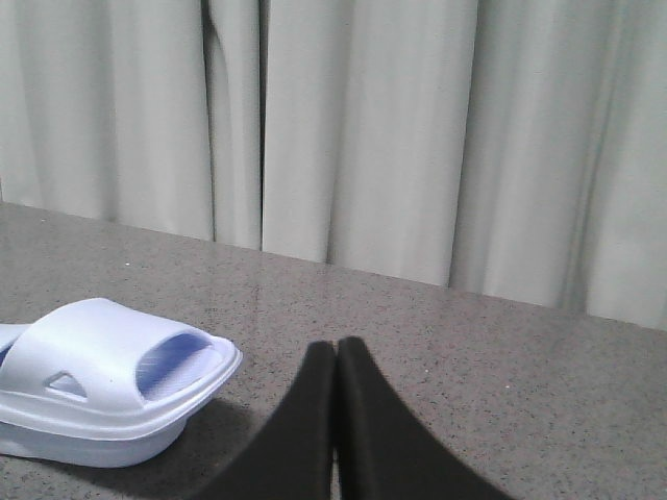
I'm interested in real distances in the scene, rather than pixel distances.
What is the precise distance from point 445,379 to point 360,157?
318 millimetres

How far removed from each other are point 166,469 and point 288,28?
1.633ft

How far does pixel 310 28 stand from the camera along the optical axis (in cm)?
61.7

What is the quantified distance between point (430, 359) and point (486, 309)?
5.90 inches

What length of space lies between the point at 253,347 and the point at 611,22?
515 mm

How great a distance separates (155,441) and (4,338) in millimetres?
131

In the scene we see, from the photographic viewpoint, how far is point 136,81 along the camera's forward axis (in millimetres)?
720

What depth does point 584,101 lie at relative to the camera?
0.580m

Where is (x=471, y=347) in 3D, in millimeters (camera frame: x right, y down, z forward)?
(138, 112, 527)

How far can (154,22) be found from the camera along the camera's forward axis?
0.660m

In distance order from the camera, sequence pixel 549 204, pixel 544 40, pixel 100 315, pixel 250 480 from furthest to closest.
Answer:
pixel 549 204 > pixel 544 40 > pixel 100 315 > pixel 250 480

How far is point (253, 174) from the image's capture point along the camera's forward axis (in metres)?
0.692

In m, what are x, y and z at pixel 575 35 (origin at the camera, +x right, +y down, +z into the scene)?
(0.259, -0.221, 0.560)

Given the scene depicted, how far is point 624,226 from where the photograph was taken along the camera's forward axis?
1.991 feet

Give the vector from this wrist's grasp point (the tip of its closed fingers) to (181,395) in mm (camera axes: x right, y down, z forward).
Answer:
(-86, 54, 165)

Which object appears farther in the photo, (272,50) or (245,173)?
(245,173)

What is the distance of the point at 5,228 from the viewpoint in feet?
2.328

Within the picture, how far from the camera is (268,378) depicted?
0.444m

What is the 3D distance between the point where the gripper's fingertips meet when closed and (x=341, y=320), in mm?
441

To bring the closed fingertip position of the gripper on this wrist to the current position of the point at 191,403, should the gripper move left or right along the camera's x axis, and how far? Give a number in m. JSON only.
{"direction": "left", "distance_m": 0.081}

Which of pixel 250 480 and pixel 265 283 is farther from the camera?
pixel 265 283

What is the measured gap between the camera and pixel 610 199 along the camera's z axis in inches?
23.90

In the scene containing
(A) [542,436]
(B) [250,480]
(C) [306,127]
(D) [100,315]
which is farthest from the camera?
(C) [306,127]

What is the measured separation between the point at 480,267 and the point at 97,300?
18.45 inches

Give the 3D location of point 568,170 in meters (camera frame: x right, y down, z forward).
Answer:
(0.271, -0.080, 0.603)

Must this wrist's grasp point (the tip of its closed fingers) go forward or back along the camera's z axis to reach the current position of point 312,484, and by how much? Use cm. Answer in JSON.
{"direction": "back", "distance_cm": 5.4}

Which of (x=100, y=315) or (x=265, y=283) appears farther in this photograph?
(x=265, y=283)
